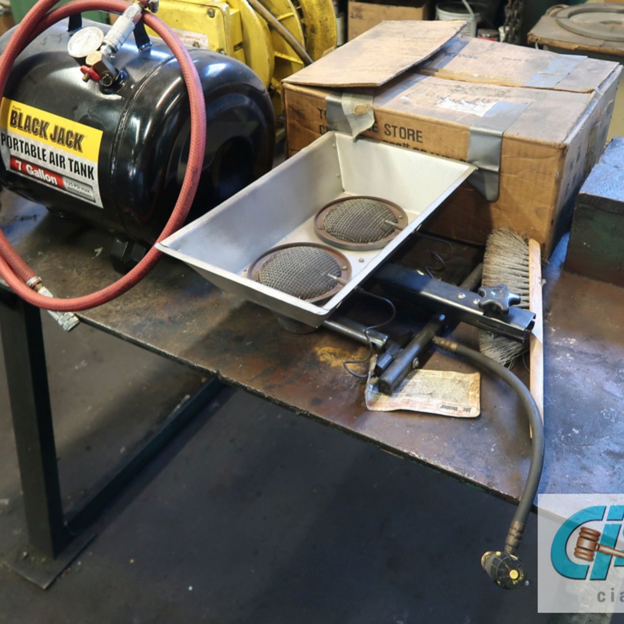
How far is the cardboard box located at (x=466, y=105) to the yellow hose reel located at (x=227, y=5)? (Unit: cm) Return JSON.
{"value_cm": 52}
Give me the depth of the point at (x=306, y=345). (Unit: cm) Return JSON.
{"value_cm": 149}
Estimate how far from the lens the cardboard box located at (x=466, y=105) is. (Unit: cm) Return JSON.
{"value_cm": 164}
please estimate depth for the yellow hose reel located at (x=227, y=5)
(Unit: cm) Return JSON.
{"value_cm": 183}
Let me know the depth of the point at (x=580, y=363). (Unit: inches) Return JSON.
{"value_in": 57}
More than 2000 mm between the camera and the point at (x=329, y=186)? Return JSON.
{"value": false}
